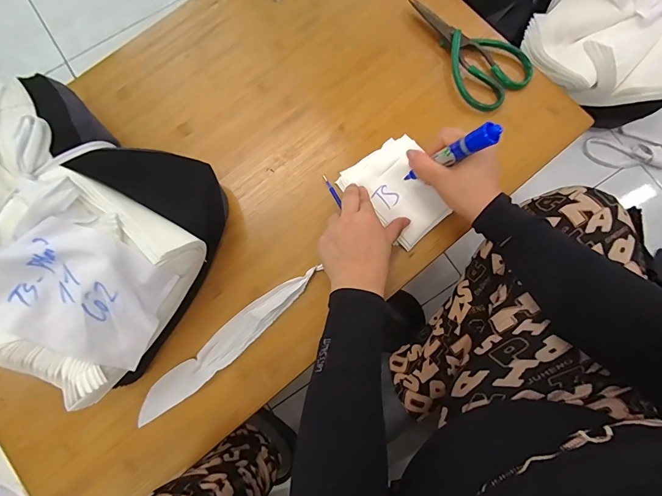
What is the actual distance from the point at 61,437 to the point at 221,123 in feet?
1.385

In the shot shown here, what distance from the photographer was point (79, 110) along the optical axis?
1.304 feet

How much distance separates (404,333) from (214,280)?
319 millimetres

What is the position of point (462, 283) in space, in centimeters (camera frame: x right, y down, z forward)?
(16.7, 4.5, 46.9)

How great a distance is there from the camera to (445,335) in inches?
18.26

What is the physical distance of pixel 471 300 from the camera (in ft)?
1.481

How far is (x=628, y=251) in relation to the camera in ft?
1.306

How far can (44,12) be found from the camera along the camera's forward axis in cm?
78.6

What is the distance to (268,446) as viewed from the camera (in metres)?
0.493

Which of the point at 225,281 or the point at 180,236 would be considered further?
the point at 225,281

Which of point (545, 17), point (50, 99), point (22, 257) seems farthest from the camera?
point (545, 17)

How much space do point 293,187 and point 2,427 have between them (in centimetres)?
43.4

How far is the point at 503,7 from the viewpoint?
548 mm

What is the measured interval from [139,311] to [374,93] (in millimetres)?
384

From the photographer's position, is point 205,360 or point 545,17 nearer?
point 205,360

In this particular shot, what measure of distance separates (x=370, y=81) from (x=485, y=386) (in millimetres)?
400

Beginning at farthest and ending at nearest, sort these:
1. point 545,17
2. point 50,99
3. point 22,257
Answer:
point 545,17
point 50,99
point 22,257

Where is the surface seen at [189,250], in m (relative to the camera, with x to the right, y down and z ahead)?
(-0.142, 0.003, 0.372)

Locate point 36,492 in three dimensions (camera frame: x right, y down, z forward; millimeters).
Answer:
(-324, 269, 406)

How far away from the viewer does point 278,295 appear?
437 millimetres

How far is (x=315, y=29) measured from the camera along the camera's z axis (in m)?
0.509

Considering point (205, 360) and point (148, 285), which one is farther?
point (205, 360)

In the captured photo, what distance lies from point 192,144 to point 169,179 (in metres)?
0.117
